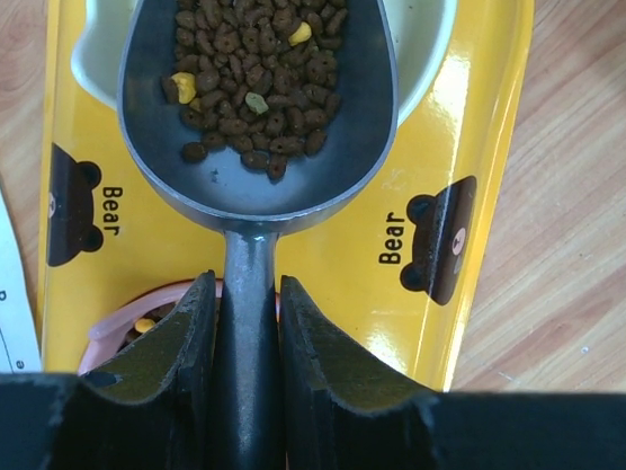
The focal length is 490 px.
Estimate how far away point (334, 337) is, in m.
0.096
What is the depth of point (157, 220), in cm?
19.6
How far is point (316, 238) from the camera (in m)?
0.188
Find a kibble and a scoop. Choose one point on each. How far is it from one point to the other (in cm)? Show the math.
Kibble: pixel (264, 14), depth ≈ 17.1 cm
Scoop: pixel (223, 195), depth ≈ 16.3 cm
Offset in the image plane ≈ 6.6 cm
Depth offset = 17.1 − 16.3 = 0.8 cm
Straight-line distance = √(offset in the image plane² + depth offset²) = √(6.6² + 0.8²) = 6.6 cm
